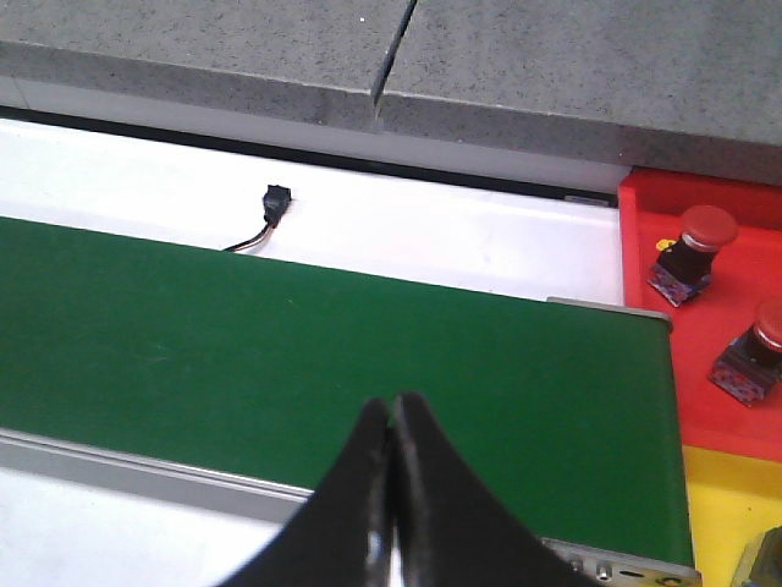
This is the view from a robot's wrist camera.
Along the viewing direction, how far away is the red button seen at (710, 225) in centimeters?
The red button seen at (710, 225) sits about 42.0 centimetres away.
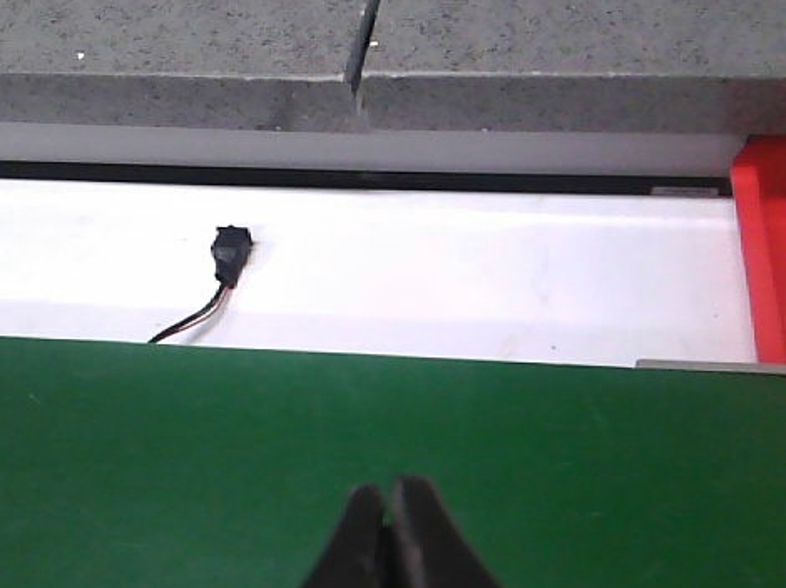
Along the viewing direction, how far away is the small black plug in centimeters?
The small black plug sits about 50.8 centimetres away.
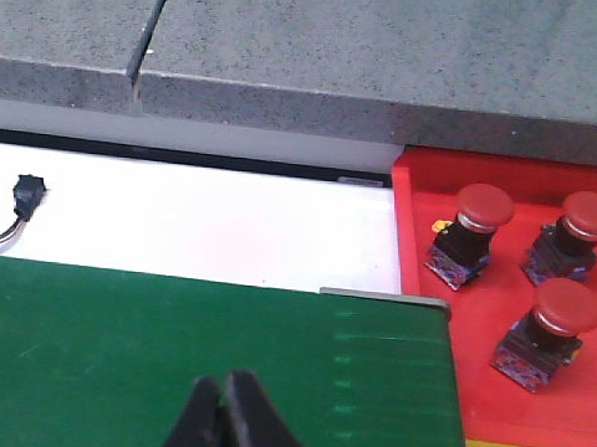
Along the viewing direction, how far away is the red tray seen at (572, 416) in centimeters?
The red tray sits about 39.6 centimetres away.
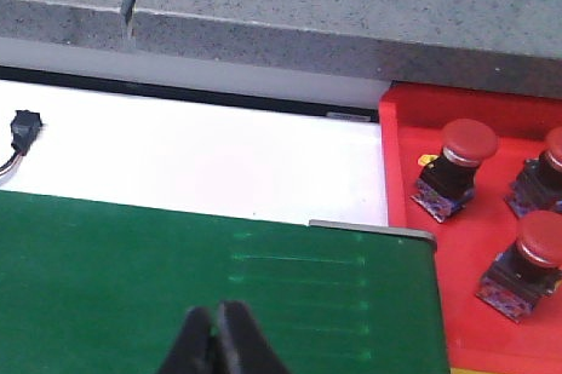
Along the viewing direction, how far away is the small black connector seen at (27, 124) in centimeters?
The small black connector seen at (27, 124) sits about 49.4 centimetres away.
